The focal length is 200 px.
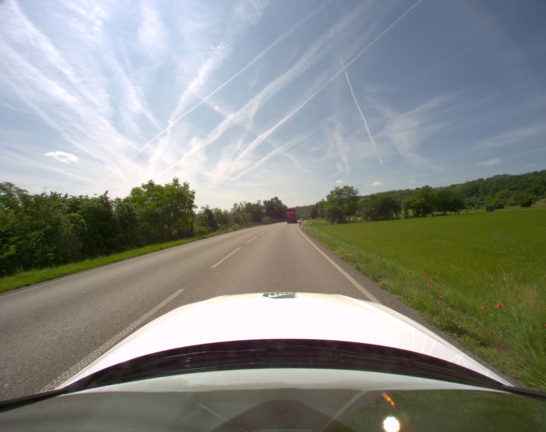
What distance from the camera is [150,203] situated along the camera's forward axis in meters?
16.3

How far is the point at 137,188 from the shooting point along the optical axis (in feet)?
59.2

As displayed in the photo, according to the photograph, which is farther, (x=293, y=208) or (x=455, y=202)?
(x=455, y=202)

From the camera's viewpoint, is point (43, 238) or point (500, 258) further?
point (500, 258)

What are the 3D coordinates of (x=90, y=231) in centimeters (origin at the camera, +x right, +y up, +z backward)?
(-967, -85, -1059)

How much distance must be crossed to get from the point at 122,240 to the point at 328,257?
1195cm

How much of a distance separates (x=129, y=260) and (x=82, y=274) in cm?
192

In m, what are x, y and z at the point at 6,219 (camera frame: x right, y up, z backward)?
(-10.32, -0.17, -7.81)

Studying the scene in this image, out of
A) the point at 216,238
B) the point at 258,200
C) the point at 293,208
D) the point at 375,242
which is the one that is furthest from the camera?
the point at 258,200

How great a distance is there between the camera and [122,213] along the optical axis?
12182mm

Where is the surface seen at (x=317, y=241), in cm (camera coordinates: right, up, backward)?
(251, -158, -1248)

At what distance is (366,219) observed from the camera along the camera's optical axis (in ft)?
222

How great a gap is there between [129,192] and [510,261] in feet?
82.0

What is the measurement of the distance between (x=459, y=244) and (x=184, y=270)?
16926 millimetres

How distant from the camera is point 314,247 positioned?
9764mm

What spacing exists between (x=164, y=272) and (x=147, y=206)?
44.0ft

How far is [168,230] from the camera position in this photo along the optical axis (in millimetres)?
18013

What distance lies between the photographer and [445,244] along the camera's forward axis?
14.0 meters

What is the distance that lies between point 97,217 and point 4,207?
11.3ft

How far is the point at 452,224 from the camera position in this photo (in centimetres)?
2847

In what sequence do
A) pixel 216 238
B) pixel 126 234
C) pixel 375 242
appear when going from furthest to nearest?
pixel 375 242 → pixel 216 238 → pixel 126 234

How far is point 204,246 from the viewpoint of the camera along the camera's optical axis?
11027mm
